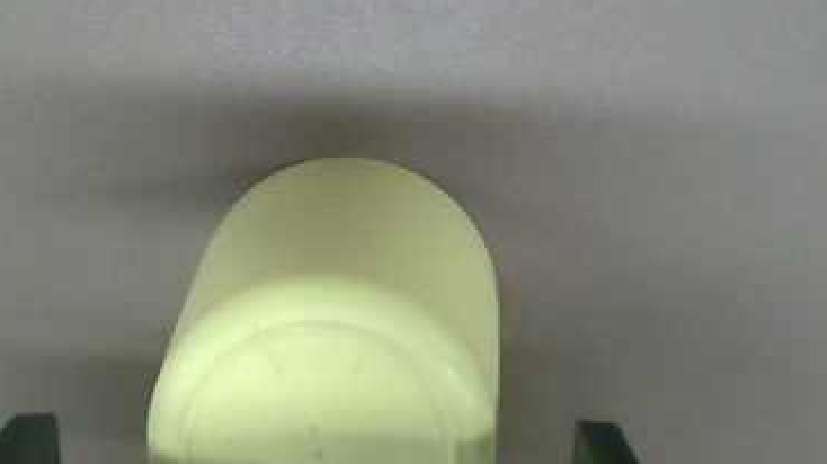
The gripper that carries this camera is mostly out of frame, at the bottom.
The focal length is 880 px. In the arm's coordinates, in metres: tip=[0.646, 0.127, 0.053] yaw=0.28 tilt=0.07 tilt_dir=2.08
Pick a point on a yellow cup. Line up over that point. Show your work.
Yellow cup: at (323, 393)
Where the gripper would land: (324, 442)
Gap right in the picture ≈ 0.002 m
Gap up in the picture ≈ 0.019 m
Picture right, in the arm's axes = (cos(yaw), sin(yaw)) = (cos(0.28), sin(0.28)) = (0.961, 0.276)
Picture up, in the arm's axes = (-sin(yaw), cos(yaw)) = (-0.276, 0.961)
Move = gap right × picture right + gap up × picture up = 0.002 × (0.961, 0.276) + 0.019 × (-0.276, 0.961) = (-0.003, 0.019) m
Target = tip + move = (0.646, 0.127) + (-0.003, 0.019) = (0.643, 0.146) m
Distance to move = √((-0.003)² + 0.019²) = 0.019 m
Already lined up (within 0.02 m)? 0.019 < 0.02, so yes
